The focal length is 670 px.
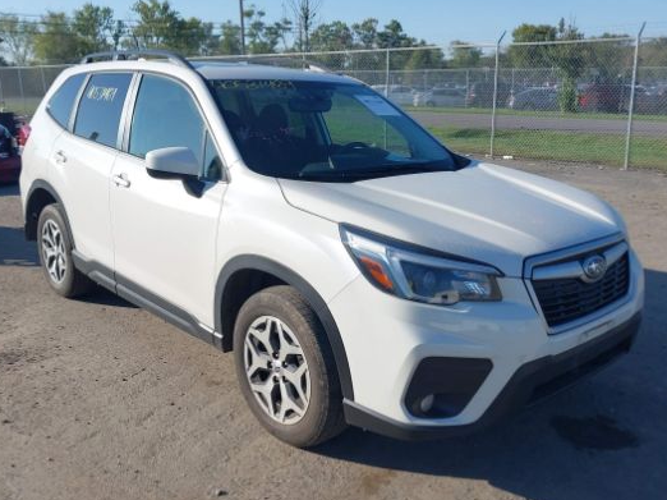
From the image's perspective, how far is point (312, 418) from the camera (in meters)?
3.13

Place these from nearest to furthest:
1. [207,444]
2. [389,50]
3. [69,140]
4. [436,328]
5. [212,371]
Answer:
[436,328]
[207,444]
[212,371]
[69,140]
[389,50]

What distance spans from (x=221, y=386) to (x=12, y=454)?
1177 mm

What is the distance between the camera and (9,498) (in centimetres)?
298

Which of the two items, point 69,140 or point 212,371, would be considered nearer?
point 212,371

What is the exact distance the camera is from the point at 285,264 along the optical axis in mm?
3114

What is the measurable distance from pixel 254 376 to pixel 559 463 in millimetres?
1552

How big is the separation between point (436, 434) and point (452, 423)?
3.2 inches

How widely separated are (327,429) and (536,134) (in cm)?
1726

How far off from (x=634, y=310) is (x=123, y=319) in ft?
11.7

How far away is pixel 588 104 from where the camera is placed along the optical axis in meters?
17.6

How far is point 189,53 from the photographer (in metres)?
46.4

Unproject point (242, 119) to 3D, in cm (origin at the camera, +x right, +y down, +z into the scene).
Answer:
(-52, -74, 380)

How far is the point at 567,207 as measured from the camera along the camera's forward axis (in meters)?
3.59

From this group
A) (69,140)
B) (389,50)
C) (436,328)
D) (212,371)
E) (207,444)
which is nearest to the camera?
(436,328)

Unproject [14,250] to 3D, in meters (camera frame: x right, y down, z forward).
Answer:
(-3.41, 0.00, 7.15)

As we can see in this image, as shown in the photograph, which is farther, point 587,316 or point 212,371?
point 212,371

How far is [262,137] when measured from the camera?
148 inches

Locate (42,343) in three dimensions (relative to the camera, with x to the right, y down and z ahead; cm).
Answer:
(-203, 65, 466)

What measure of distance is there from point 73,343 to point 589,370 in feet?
11.1

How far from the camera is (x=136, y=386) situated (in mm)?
4037

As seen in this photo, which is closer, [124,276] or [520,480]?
[520,480]

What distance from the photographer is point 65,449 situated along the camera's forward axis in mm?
3357
